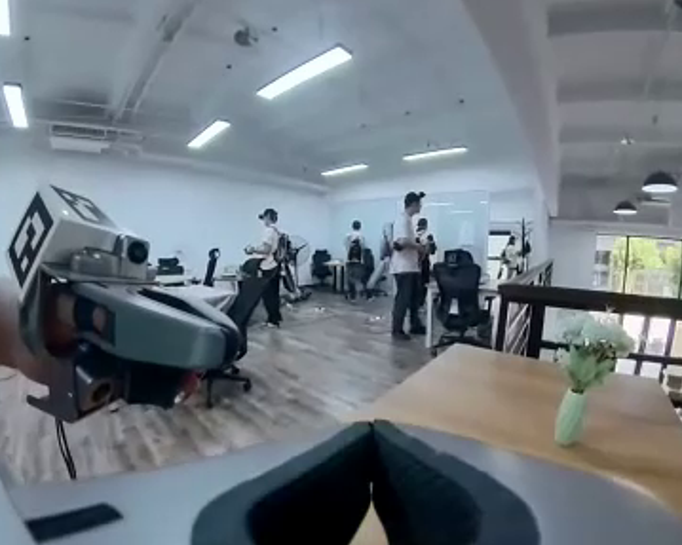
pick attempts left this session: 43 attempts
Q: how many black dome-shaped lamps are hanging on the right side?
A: two
Q: From the camera, how far is the spot at pixel x=206, y=42, in feet?
A: In camera coordinates, the spot at pixel x=206, y=42 has a depth of 9.2 ft.
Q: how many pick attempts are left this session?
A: 43 attempts
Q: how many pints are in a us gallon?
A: there are 8 pints in a us gallon.
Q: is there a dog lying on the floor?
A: no, there isn't
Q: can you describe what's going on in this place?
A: it's a bright, open office with a wood-look floor, desks and dark office chairs, and a few people standing around in the background, some wearing caps. up close there's a gripper device with a black and white marker cube on the left, and a wooden table with flowers in a pale green vase on the right.
